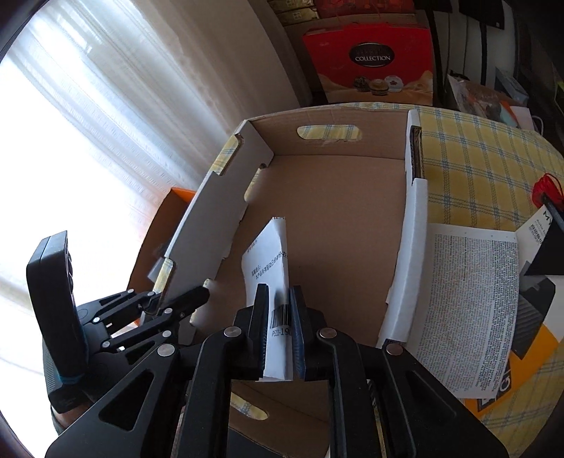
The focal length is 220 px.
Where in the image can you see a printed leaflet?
(472, 299)

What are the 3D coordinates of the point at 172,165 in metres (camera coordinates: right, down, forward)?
(-0.229, -0.151, 0.422)

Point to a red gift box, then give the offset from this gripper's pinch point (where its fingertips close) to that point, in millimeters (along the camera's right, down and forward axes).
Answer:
(370, 63), offset (238, -469, 257)

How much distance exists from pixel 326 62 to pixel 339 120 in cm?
43.4

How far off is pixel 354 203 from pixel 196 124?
35.7 centimetres

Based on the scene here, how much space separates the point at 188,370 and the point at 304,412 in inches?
4.55

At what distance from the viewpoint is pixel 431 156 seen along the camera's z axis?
176 millimetres

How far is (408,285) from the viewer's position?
0.285 feet

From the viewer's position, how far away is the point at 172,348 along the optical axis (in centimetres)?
6.6

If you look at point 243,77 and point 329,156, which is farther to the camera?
point 243,77

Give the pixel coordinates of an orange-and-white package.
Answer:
(529, 335)

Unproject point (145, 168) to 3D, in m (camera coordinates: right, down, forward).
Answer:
(-0.273, -0.135, 0.376)

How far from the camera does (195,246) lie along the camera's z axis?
189mm

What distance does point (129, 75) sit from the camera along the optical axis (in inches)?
9.23

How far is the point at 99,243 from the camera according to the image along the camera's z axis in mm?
358

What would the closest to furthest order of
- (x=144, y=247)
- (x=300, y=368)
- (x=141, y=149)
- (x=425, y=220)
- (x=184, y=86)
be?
(x=300, y=368)
(x=425, y=220)
(x=184, y=86)
(x=141, y=149)
(x=144, y=247)

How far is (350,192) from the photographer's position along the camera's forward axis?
0.191 metres

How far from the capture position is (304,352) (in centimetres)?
7.2

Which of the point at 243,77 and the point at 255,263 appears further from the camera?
the point at 243,77

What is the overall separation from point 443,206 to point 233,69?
416mm
